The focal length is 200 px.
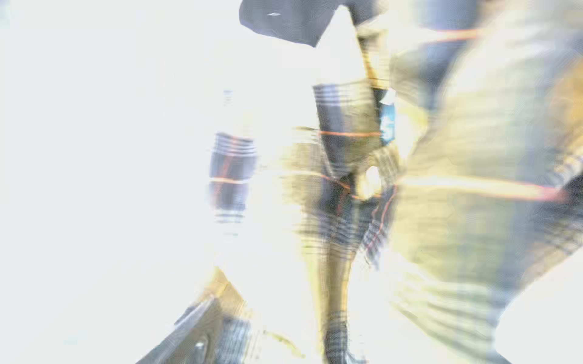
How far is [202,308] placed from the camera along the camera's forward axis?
8.3 centimetres

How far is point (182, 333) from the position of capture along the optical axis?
0.069m

